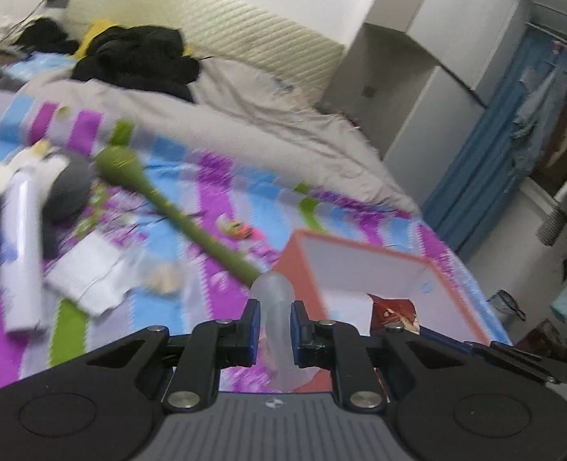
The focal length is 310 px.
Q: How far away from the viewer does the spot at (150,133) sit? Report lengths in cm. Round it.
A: 63 centimeters
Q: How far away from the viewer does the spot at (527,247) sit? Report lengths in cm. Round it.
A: 179 centimeters
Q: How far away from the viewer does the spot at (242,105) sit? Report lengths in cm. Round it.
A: 102 centimeters
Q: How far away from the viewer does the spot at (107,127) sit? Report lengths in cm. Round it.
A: 58 centimeters
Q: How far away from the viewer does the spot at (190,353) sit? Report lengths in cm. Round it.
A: 8 centimeters
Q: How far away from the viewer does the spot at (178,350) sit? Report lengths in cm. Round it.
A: 8 centimeters
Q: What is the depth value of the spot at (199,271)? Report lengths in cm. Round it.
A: 47 centimeters
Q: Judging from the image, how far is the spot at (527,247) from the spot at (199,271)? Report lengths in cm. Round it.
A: 237 centimeters
